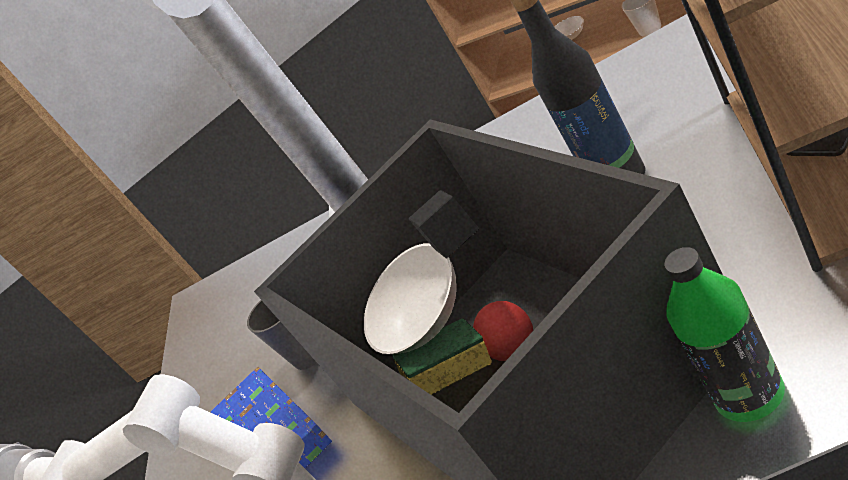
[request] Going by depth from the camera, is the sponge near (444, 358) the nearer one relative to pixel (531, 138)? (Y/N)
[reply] Y
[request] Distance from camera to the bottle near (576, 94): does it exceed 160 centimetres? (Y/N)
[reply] N
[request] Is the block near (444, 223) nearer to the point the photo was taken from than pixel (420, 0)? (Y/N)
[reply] Y
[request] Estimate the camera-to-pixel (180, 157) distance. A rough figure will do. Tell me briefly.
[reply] 385 centimetres.
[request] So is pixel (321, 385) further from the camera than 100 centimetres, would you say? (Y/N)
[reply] Y
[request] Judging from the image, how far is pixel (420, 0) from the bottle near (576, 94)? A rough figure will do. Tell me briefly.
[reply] About 269 centimetres apart.
